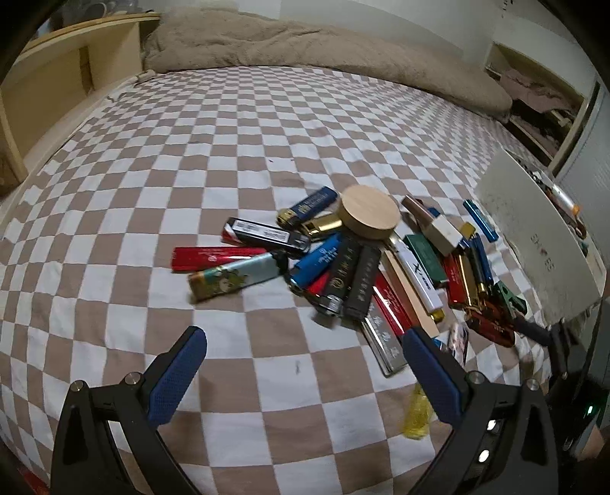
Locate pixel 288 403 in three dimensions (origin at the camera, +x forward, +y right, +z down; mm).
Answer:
(132, -9, 93)

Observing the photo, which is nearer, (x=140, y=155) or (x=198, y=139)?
(x=140, y=155)

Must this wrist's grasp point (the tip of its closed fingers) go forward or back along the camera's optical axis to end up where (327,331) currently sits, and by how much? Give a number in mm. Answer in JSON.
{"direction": "forward", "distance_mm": 39}

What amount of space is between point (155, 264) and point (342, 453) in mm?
207

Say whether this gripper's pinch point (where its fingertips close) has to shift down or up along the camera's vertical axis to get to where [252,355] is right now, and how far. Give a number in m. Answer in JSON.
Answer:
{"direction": "down", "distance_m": 0.030}

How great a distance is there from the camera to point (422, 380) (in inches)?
3.25

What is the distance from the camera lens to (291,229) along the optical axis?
0.227 m

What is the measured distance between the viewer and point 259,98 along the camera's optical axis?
0.441 m

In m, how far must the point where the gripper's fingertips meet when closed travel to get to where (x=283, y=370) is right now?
0.044

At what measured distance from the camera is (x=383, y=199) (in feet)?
0.799

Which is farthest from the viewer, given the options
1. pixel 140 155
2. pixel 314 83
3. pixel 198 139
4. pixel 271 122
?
pixel 314 83

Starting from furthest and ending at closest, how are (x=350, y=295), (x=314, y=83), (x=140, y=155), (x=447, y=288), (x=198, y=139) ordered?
(x=314, y=83) > (x=198, y=139) > (x=140, y=155) > (x=447, y=288) > (x=350, y=295)

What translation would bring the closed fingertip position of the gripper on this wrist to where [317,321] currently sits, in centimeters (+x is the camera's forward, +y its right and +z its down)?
(4.3, 1.2, 1.1)

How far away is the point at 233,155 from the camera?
29.2 centimetres

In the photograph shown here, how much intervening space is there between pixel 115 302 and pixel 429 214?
12.89 inches

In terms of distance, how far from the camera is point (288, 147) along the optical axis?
12.79 inches

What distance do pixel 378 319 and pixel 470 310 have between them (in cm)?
11.5

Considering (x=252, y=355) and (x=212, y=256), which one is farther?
(x=212, y=256)

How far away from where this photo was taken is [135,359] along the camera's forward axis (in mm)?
125

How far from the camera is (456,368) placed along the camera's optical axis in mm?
68

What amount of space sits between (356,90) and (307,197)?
585 millimetres

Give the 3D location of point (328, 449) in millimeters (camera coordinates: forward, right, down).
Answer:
(116, 17, 123)

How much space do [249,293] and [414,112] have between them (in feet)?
2.368

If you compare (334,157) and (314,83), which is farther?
(314,83)

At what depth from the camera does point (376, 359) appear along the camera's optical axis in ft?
0.525

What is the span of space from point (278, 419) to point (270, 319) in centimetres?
7.3

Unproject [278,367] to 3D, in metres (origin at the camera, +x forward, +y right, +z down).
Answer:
(0.147, -0.017, 0.072)
